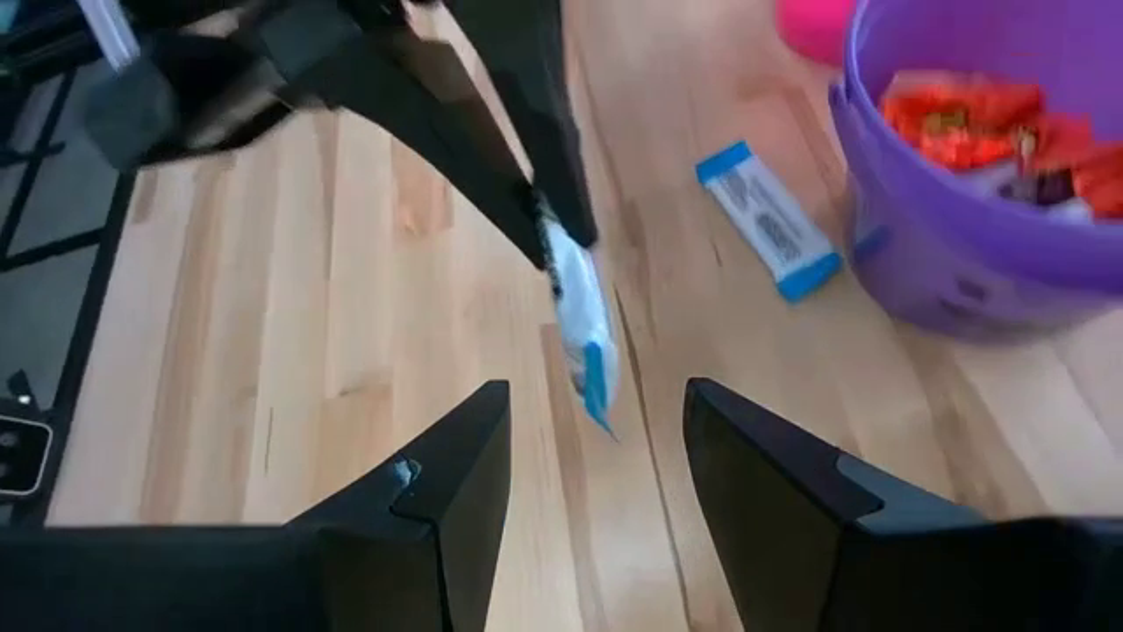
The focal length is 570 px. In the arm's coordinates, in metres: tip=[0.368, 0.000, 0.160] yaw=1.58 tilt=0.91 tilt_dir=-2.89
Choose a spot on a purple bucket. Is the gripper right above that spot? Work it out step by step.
Purple bucket: at (976, 269)
Where the gripper would land: (695, 534)
Error right in the image ≈ 0.103 m
Error up in the image ≈ 0.063 m
Image right, in the arm's axes = (cos(yaw), sin(yaw)) = (cos(1.58), sin(1.58)) = (-0.009, 1.000)
Image up, in the arm's axes = (-sin(yaw), cos(yaw)) = (-1.000, -0.009)
Move = error right * image right + error up * image up = 0.103 * (-0.009, 1.000) + 0.063 * (-1.000, -0.009) = (-0.064, 0.102) m
New position = tip + move = (0.368, 0.000) + (-0.064, 0.102) = (0.304, 0.102) m
Distance to move = sqrt((-0.064)^2 + 0.102^2) = 0.120 m
Lined up (within 0.02 m)? 0.120 >= 0.02, so no
